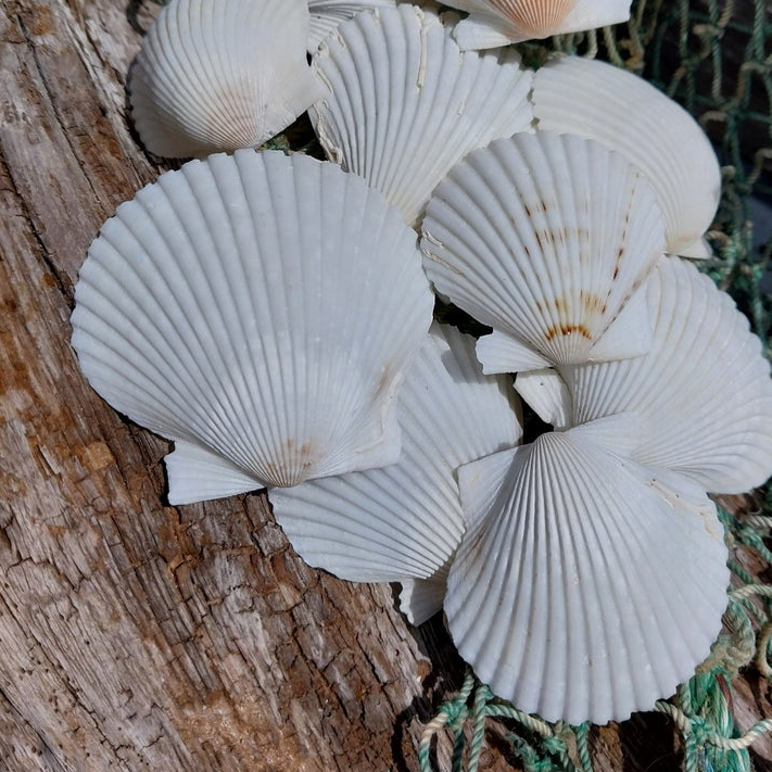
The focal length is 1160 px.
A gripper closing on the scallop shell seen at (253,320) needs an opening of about 7.3 centimeters.
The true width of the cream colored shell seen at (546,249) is 5.4 centimeters.
